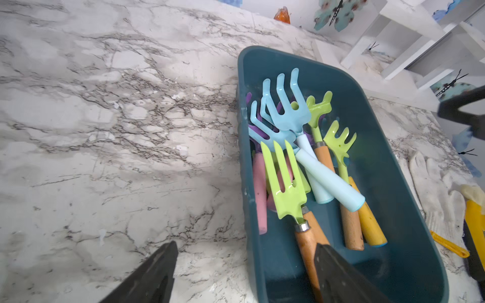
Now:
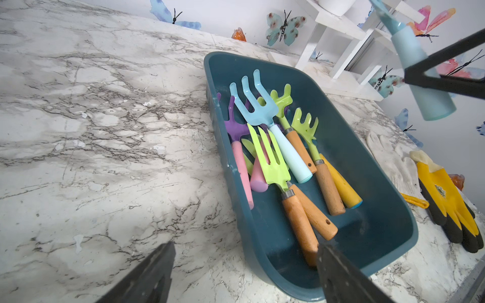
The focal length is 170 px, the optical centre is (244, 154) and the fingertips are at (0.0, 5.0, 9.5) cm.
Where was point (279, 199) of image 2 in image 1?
[293, 231]
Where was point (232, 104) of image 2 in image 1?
[262, 105]
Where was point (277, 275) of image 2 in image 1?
out of view
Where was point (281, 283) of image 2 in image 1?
out of view
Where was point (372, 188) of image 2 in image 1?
[402, 228]
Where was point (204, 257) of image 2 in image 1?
[210, 270]
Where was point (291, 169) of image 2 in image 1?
[312, 190]
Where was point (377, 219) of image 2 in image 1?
[400, 264]
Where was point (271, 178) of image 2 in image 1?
[285, 208]
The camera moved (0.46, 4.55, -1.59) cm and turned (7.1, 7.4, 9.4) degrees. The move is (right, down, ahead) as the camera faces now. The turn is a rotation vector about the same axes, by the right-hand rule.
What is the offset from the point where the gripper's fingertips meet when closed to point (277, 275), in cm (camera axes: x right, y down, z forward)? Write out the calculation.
Same point in image 1: out of view, so can't triangulate
Depth ≈ 12.8 cm
Right of the camera ≈ 2.5 cm
Down from the camera ≈ 8.6 cm
Offset = (right, down, depth) − fingertips = (2.5, 8.6, 12.8) − (0.0, 5.0, 9.5) = (2.5, 3.6, 3.3) cm
Would the fingertips close on that exact spot? no
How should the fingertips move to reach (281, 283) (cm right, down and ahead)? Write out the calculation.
Same point in image 1: out of view, so can't triangulate
Depth ≈ 12.6 cm
Right of the camera ≈ 2.7 cm
Down from the camera ≈ 9.0 cm
Offset = (right, down, depth) − fingertips = (2.7, 9.0, 12.6) − (0.0, 5.0, 9.5) = (2.7, 4.0, 3.1) cm
Would the fingertips close on that exact spot? no
